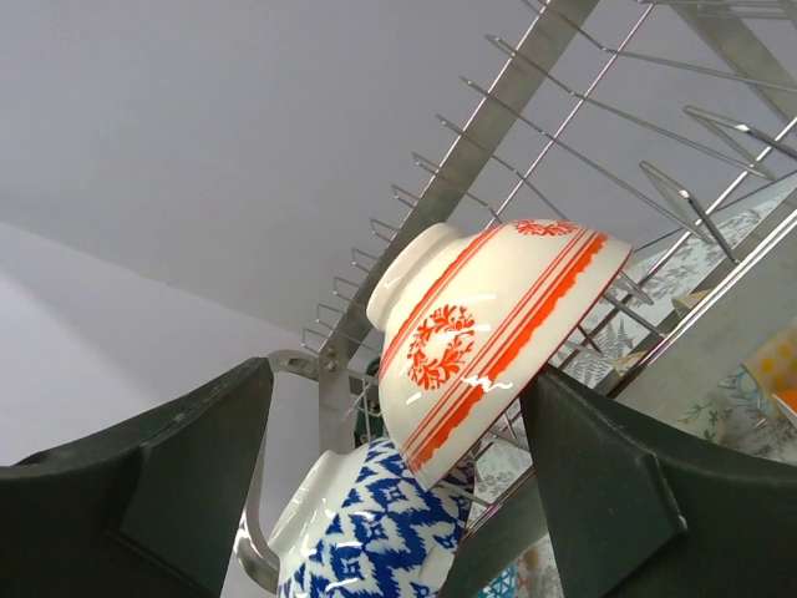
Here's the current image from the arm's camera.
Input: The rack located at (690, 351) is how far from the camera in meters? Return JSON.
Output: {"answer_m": 0.139}
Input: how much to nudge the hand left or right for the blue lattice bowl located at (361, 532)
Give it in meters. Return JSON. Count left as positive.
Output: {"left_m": 0.012}
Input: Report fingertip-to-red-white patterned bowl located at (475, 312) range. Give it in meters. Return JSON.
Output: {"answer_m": 0.031}
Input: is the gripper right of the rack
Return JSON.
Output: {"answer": false}
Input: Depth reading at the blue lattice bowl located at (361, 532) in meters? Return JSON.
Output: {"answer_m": 0.180}
